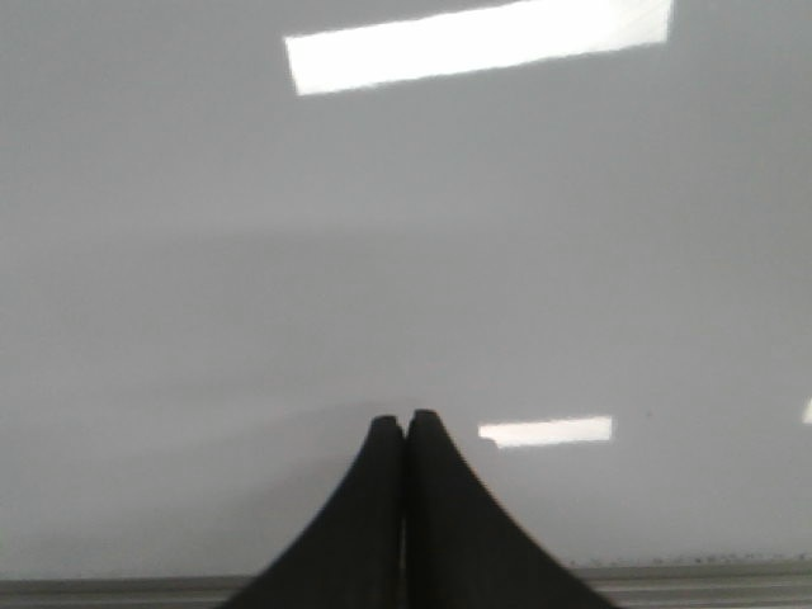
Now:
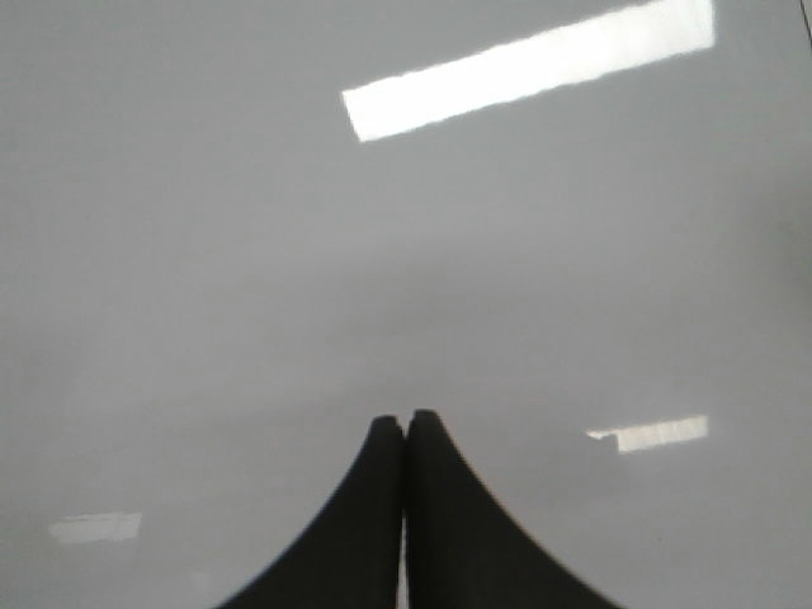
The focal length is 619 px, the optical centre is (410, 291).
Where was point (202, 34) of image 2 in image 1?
out of view
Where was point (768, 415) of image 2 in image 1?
out of view
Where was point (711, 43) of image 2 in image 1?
out of view
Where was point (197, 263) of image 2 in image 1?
out of view
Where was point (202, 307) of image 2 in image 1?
out of view
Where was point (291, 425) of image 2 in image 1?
[41, 197]
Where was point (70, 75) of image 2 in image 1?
out of view
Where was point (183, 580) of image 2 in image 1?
out of view
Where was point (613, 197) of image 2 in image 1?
out of view
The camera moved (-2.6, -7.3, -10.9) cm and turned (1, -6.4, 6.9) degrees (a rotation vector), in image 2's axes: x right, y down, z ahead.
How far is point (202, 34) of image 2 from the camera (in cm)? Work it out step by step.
Same point in image 1: out of view, so can't triangulate
Estimated depth ≈ 31.7 cm
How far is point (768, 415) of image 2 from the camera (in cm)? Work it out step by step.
Same point in image 1: out of view, so can't triangulate
Estimated depth ≈ 26.5 cm
